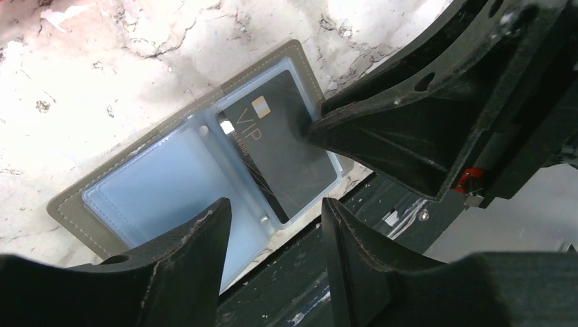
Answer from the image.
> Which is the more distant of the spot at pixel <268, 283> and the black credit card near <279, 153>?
spot at pixel <268, 283>
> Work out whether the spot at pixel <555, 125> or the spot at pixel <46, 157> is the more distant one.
spot at pixel <46, 157>
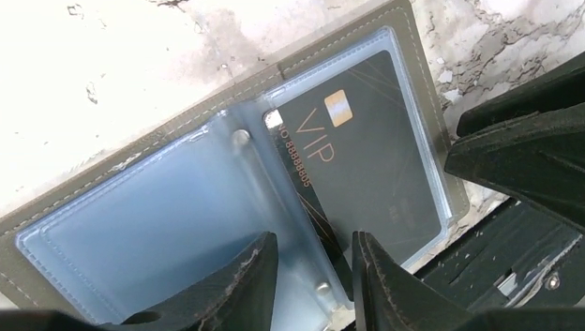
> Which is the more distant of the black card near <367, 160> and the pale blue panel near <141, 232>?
black card
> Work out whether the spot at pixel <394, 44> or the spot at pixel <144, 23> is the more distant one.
spot at pixel <394, 44>
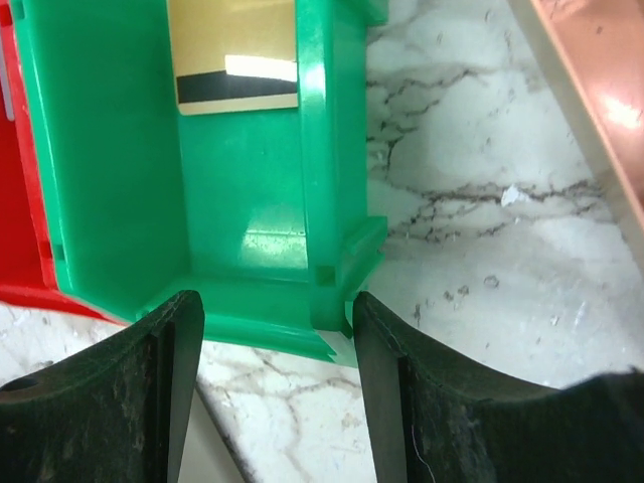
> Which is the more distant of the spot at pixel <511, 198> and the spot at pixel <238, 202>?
spot at pixel <238, 202>
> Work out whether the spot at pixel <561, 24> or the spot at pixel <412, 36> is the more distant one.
spot at pixel <412, 36>
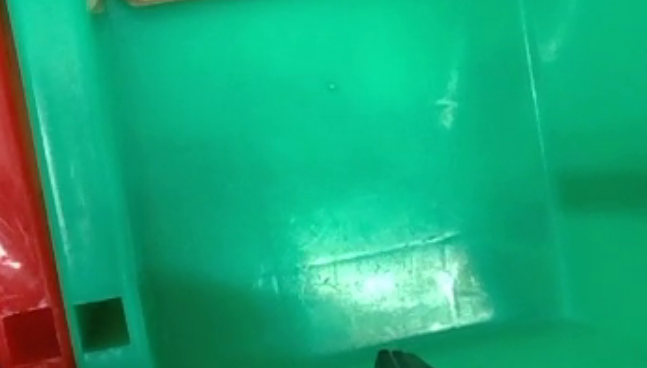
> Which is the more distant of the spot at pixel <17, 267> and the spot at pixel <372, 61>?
spot at pixel <372, 61>
